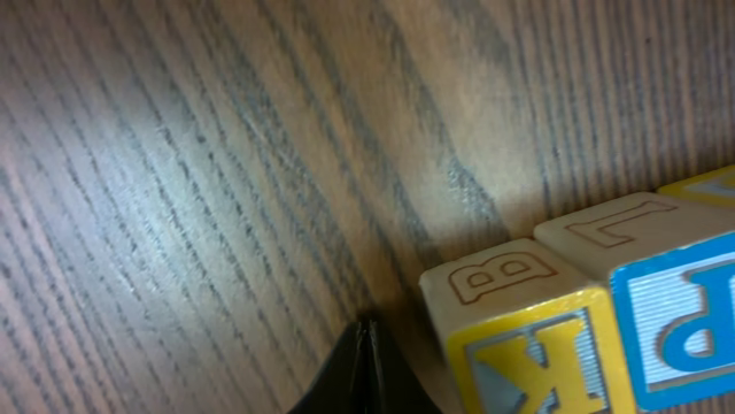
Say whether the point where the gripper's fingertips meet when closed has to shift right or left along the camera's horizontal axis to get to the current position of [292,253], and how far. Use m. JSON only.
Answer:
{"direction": "left", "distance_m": 0.018}

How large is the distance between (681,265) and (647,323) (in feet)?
0.038

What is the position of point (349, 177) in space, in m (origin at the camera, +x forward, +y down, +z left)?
(0.090, -0.007, 0.004)

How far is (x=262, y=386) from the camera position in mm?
101

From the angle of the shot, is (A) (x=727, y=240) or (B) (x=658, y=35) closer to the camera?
(A) (x=727, y=240)

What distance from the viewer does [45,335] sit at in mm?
98

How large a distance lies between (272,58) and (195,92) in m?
0.020

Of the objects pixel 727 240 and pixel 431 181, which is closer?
pixel 727 240

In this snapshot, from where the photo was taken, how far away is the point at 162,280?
95mm

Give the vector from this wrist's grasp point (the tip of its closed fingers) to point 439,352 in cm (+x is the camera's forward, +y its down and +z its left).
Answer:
(0.4, 0.4, -2.0)

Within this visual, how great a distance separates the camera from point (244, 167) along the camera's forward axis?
3.52 inches

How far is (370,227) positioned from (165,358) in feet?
0.215

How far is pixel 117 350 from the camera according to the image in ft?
0.324

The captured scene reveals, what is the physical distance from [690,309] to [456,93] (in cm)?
6.1

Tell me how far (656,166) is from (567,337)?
0.174ft

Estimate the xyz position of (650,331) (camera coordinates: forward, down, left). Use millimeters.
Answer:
(65, 22, -50)

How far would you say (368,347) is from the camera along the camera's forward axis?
8.3 cm

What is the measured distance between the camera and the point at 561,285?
6.7 cm

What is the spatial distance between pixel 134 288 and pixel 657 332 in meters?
0.115

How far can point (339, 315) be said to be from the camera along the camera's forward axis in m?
0.097

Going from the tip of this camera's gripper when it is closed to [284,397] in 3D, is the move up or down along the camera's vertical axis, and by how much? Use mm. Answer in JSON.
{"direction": "down", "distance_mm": 18}

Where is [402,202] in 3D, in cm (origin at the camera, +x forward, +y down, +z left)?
(9.1, -0.1, -0.9)

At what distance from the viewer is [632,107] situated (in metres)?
0.086

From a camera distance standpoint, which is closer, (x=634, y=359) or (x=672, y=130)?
(x=634, y=359)

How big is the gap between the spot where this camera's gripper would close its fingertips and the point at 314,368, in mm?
17
